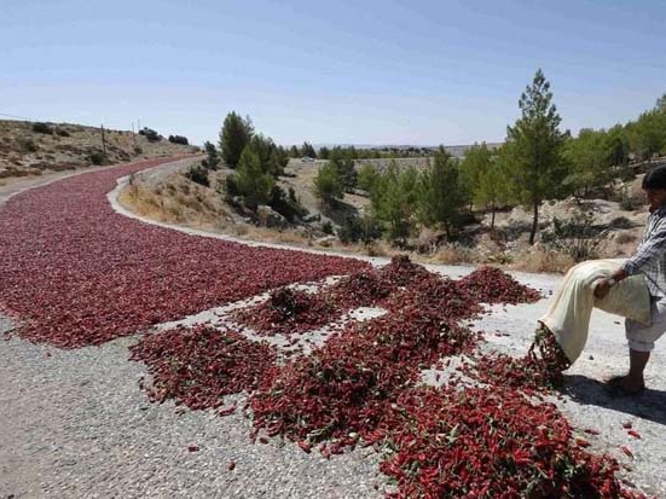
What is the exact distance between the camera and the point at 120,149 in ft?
216

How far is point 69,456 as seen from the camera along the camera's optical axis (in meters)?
3.85

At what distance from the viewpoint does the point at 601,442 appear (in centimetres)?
335

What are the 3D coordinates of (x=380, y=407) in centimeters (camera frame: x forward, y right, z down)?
(404, 48, 158)

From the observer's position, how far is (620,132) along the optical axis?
5162 centimetres

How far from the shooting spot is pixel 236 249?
12411 millimetres

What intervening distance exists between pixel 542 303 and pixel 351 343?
13.0ft

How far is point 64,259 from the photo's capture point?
11470 mm

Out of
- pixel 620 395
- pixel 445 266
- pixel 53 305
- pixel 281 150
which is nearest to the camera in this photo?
pixel 620 395

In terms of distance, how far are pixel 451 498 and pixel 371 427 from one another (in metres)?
1.13

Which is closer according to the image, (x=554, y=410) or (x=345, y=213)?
(x=554, y=410)

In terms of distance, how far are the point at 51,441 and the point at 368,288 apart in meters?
5.13

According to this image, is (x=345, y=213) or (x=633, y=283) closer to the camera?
(x=633, y=283)

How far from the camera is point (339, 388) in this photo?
4213 mm

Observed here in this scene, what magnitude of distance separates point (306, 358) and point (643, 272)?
3604 mm

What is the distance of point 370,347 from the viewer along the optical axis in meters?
5.08

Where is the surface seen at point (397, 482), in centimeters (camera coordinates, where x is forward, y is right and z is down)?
(315, 50, 182)

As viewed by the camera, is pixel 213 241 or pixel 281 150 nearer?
pixel 213 241

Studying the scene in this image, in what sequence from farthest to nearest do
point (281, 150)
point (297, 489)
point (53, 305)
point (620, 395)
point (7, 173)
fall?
point (281, 150)
point (7, 173)
point (53, 305)
point (620, 395)
point (297, 489)

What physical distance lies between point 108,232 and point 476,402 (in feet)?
49.5

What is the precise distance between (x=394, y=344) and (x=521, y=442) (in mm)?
2311

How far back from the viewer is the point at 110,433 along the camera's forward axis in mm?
4141

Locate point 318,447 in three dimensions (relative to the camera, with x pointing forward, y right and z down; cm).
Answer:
(370, -13, 180)
